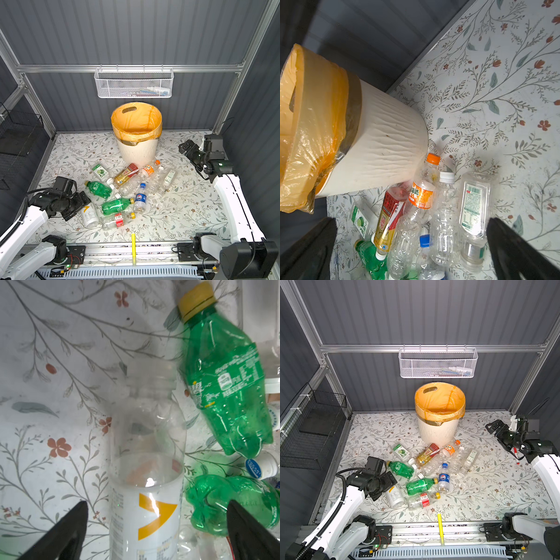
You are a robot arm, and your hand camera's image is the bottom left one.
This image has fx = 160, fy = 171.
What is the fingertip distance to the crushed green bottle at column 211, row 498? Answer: 0.098 m
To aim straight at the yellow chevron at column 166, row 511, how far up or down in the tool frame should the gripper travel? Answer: Down 0.027 m
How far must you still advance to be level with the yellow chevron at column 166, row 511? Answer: 0.018 m
